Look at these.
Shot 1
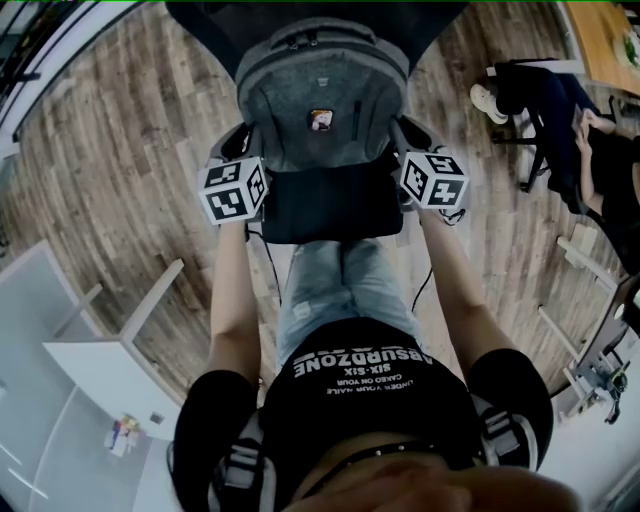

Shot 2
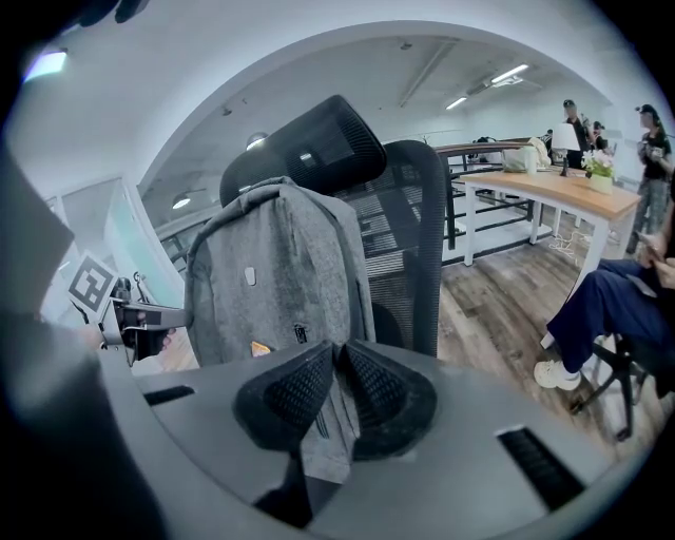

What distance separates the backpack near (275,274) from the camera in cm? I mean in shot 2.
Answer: 15.7cm
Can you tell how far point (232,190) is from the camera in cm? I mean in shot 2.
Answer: 29.1cm
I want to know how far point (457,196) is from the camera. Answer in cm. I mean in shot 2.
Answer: 109.6cm
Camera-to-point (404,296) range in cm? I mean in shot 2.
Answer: 25.6cm
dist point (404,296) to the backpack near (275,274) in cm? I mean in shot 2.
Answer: 20.6cm
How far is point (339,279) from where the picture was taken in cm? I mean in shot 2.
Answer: 11.8cm
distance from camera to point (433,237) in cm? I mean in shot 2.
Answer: 22.9cm
